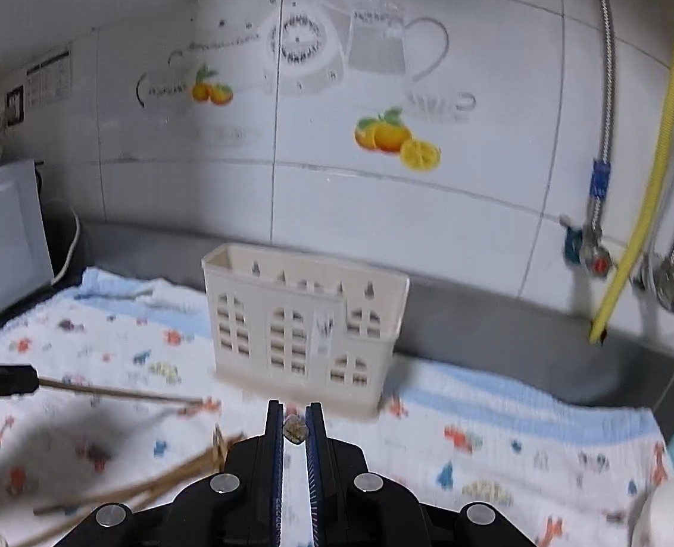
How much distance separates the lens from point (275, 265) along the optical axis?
15.01 inches

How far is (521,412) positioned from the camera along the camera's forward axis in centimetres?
39.0

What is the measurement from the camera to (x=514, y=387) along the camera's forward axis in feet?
1.388

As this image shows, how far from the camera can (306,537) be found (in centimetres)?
23.1

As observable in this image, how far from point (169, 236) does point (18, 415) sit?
0.325 metres

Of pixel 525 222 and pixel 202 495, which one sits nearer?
pixel 202 495

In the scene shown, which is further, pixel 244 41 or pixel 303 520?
pixel 244 41

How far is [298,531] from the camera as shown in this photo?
0.235 m

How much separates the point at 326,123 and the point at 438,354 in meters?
0.315

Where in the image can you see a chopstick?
(295,430)

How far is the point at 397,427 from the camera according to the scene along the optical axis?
356 mm

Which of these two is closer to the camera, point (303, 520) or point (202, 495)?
point (202, 495)

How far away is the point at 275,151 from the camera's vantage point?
0.439 meters

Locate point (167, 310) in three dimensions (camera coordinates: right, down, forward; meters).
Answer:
(-0.250, 0.051, 0.499)

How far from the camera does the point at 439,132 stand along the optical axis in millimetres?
381

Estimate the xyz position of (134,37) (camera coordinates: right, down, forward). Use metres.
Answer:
(-0.285, -0.375, 0.409)

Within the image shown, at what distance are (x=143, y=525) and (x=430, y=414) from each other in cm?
36.8

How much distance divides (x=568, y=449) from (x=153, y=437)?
462 millimetres
